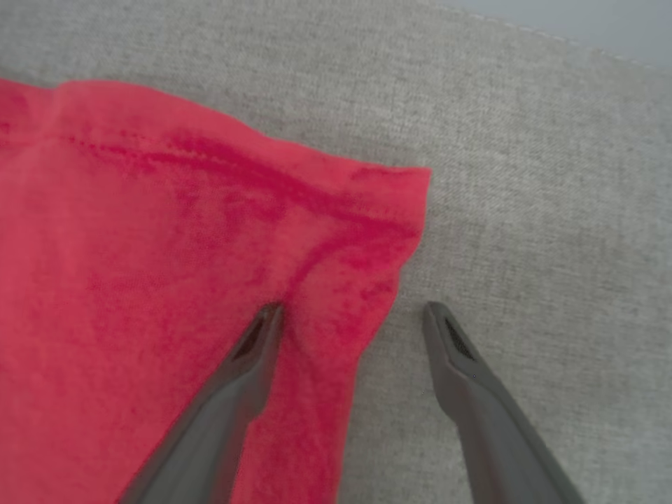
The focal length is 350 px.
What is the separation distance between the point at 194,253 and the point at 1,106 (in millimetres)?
82

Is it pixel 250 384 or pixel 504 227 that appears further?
pixel 504 227

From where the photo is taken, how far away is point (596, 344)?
12.2 cm

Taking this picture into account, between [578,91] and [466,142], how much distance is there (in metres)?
0.050

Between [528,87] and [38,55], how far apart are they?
0.182m

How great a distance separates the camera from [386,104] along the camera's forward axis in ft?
0.413

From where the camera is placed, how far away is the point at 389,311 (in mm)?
117

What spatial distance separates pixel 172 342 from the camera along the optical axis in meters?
0.108

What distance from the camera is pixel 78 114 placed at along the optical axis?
10.5 centimetres

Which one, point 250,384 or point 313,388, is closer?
point 250,384

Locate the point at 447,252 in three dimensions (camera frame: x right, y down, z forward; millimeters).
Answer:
(39, 0, 122)

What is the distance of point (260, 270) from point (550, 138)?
0.380 feet

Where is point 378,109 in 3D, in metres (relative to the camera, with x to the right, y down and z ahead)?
(0.015, -0.052, 0.126)

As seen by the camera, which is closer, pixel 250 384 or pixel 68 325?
pixel 250 384

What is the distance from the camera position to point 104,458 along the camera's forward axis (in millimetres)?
100

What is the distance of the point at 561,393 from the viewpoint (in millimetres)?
120

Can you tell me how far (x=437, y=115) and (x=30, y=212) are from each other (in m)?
0.137

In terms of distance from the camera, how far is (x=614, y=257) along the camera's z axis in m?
0.124

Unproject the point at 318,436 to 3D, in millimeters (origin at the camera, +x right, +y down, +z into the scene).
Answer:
(-5, 56, 106)

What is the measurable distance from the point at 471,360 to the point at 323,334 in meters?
0.045

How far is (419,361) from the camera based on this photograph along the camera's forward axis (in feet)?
0.389
